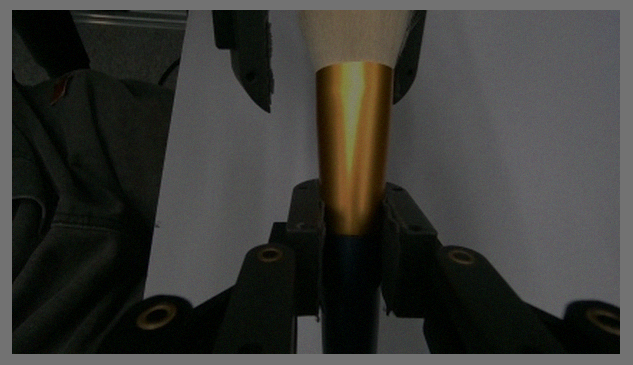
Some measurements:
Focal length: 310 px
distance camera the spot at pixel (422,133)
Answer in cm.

21.3

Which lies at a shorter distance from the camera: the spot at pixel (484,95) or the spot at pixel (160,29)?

spot at pixel (484,95)

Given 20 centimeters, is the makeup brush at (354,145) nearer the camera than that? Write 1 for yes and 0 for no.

1

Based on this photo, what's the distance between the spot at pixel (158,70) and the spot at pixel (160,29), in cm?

17.4

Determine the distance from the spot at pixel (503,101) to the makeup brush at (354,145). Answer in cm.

21.2

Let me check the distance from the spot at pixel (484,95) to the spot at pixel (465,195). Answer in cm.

8.8

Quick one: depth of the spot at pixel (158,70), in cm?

100.6

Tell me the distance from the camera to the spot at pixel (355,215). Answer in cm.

7.9

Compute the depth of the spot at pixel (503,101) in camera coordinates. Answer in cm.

23.3

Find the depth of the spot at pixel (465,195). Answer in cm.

19.7

